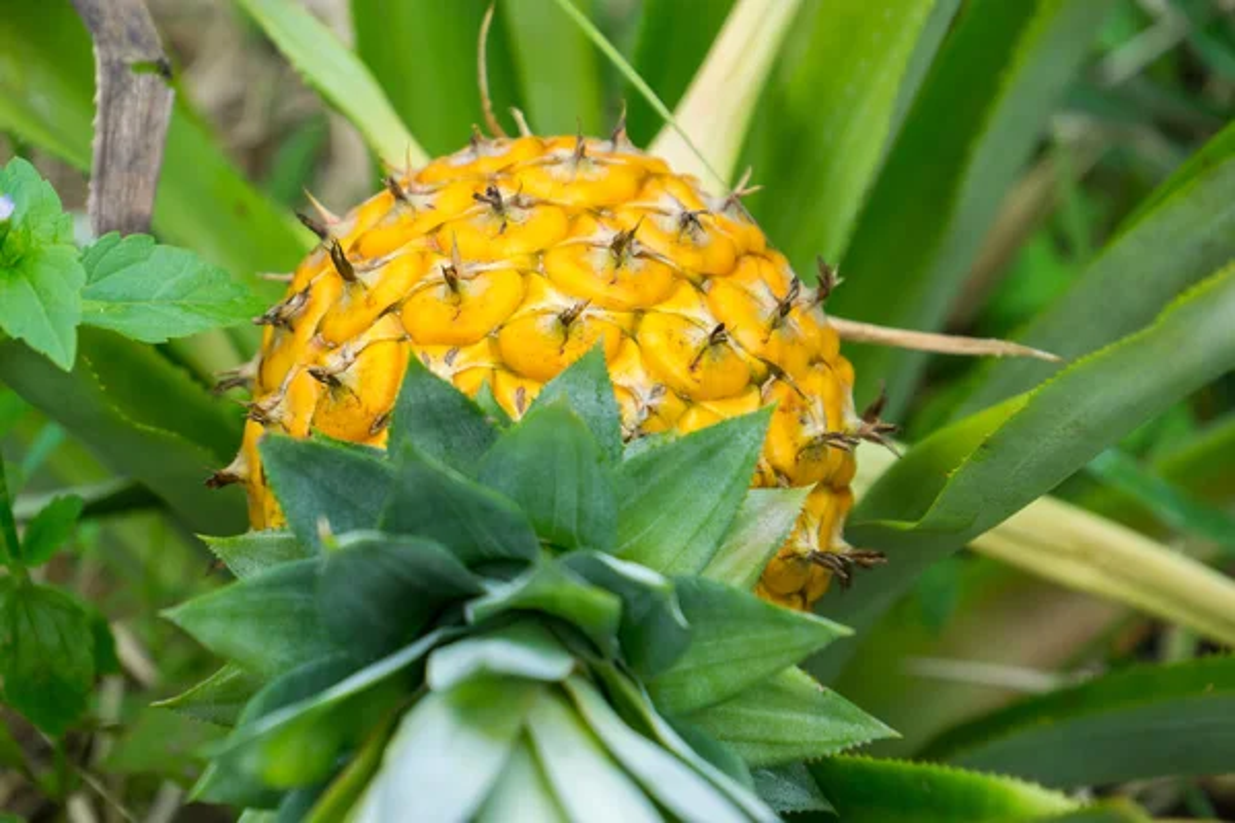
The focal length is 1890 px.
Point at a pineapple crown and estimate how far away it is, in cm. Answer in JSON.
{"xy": [511, 622], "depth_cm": 31.1}
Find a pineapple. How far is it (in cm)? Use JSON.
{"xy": [569, 295], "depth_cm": 38.0}
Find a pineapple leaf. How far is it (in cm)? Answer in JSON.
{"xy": [315, 717], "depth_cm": 29.0}
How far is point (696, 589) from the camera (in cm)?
31.3
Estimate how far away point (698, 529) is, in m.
0.324
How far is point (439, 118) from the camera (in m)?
0.539
